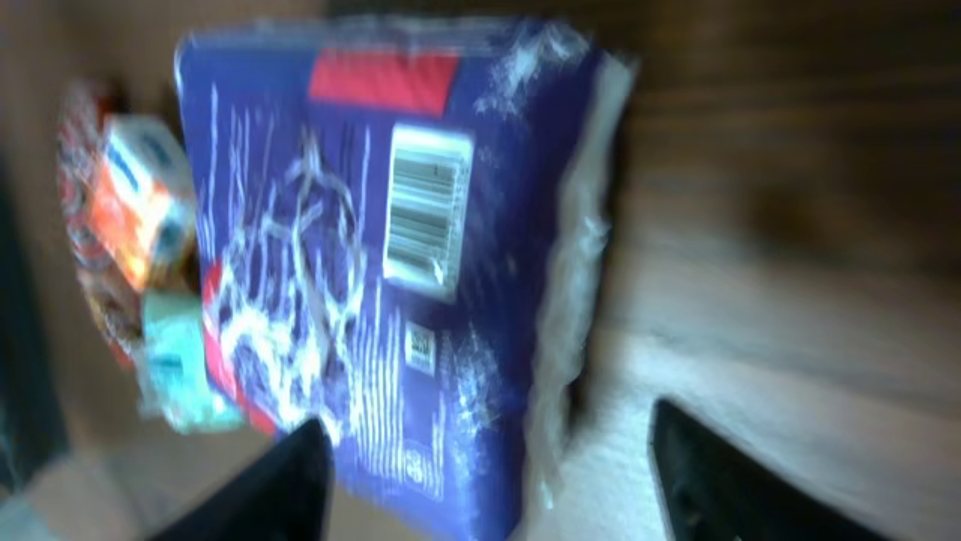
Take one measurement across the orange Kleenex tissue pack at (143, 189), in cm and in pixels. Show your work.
True size ~ 8.8 cm
Endpoints: (139, 289), (146, 116)
Size in pixels = sqrt((146 - 139)**2 + (289 - 116)**2) = 173 px
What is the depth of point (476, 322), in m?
0.103
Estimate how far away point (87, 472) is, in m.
0.512
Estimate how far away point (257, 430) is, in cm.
28.0
